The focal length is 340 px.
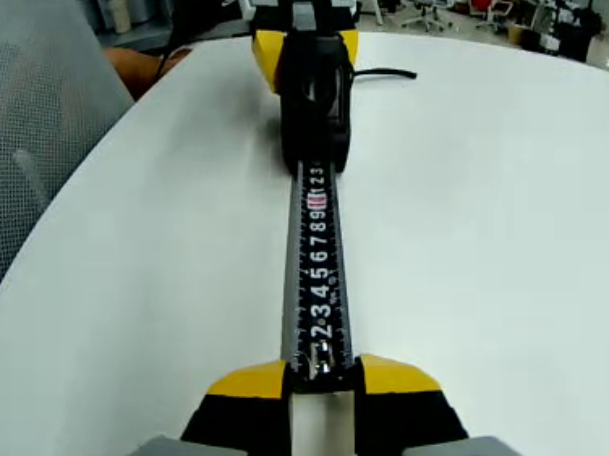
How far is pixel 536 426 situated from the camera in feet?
0.333

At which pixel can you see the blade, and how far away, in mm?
(318, 277), 153 mm

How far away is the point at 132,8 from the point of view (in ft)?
3.463

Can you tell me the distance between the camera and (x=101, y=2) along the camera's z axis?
3.380 ft

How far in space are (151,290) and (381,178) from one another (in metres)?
0.158

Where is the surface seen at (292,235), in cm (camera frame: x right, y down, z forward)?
(-0.6, 0.4, 17.8)

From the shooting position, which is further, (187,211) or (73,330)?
(187,211)

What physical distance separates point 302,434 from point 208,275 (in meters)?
0.091

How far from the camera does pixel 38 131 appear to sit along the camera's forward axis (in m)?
0.226

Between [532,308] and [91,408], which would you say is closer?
[91,408]

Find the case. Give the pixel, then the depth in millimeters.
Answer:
(316, 105), 195 millimeters

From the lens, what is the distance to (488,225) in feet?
0.611

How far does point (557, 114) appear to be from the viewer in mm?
306

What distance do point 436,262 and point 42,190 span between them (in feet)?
1.014

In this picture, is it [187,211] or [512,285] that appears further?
[187,211]

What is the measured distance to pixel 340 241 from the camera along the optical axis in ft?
0.554

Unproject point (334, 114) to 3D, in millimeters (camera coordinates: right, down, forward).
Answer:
(18, -69, 199)

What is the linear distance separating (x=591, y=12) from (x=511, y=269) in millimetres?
5671

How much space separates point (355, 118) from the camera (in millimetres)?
285
